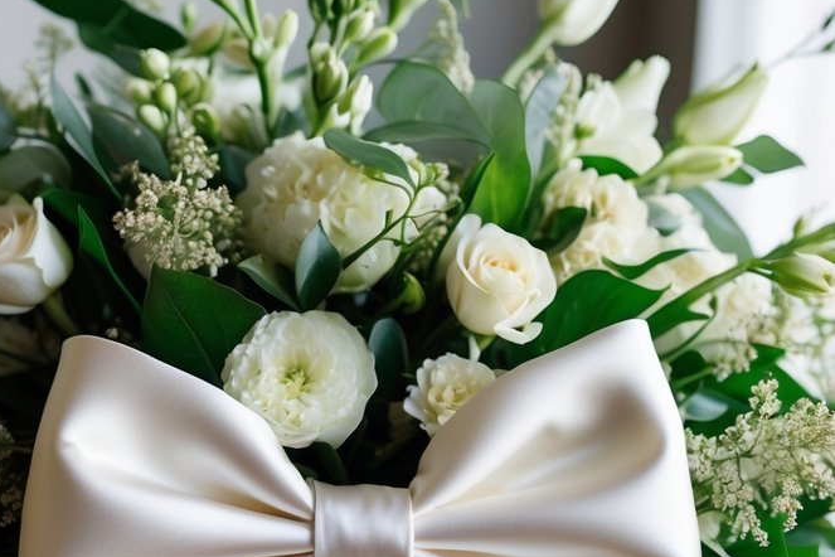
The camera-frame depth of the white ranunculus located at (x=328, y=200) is 95.8 cm.
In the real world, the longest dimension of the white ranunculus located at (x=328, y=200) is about 8.6 cm.
